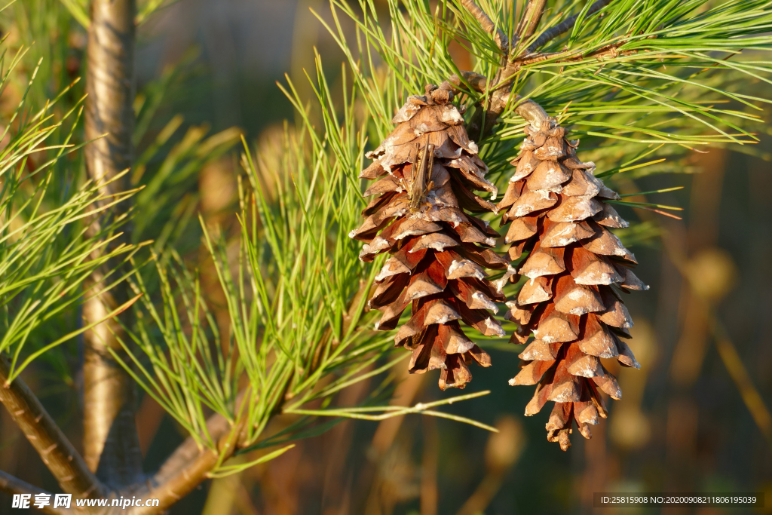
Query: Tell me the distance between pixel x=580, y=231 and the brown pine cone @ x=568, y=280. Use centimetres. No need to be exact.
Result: Straight line: 2 cm.
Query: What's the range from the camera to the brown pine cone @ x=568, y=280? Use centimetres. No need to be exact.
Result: I'd say 26 cm.
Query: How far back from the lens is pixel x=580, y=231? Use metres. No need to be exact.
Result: 0.25 m from the camera.
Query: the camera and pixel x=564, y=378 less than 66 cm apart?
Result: yes
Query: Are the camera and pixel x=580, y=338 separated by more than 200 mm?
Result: yes
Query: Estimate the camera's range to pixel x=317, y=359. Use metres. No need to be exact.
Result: 0.34 m or so.
